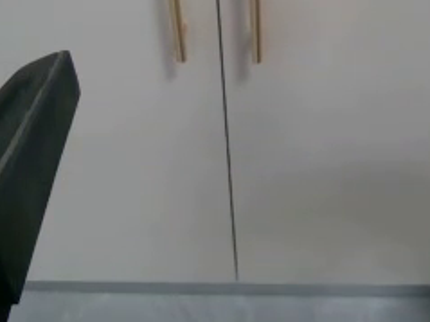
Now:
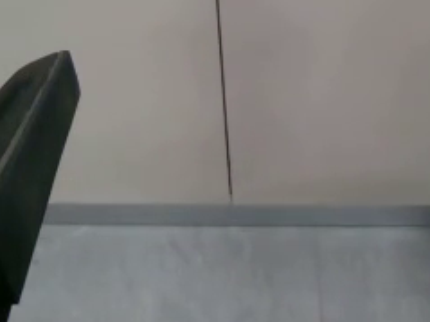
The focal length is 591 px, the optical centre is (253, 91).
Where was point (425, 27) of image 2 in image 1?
[403, 153]
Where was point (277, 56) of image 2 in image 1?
[277, 172]
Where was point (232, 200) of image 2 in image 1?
[237, 278]
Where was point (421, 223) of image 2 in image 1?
[405, 292]
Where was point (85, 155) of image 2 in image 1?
[109, 243]
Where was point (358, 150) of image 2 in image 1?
[347, 241]
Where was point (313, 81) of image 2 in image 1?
[308, 191]
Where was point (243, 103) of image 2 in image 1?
[247, 206]
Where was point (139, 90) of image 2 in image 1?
[158, 196]
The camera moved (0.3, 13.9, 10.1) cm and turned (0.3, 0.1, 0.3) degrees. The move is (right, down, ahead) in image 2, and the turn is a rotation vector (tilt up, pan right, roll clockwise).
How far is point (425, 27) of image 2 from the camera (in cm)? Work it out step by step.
Same point in image 1: (403, 153)
Lens distortion: small
Corrected for the turn = (403, 153) rotated by (-0.3, -0.1, -0.3) degrees = (402, 155)
Shift in y = 155 - 27 = 128 px
Pixels from centre = 155 - 91 = 64 px
Depth = (focal length * move down - pixels from centre * move ahead) / shift = (591 * 13.9 - 64 * 10.1) / 128 = (8214.9 - 646.4) / 128 = 7568.5 / 128 = 59.1 cm
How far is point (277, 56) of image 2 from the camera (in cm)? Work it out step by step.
Same point in image 1: (277, 172)
Lens distortion: small
Corrected for the turn = (277, 172) rotated by (-0.3, -0.1, -0.3) degrees = (276, 175)
Shift in y = 175 - 56 = 119 px
Pixels from centre = 175 - 91 = 84 px
Depth = (focal length * move down - pixels from centre * move ahead) / shift = (591 * 13.9 - 84 * 10.1) / 119 = (8214.9 - 848.4) / 119 = 7366.5 / 119 = 61.9 cm
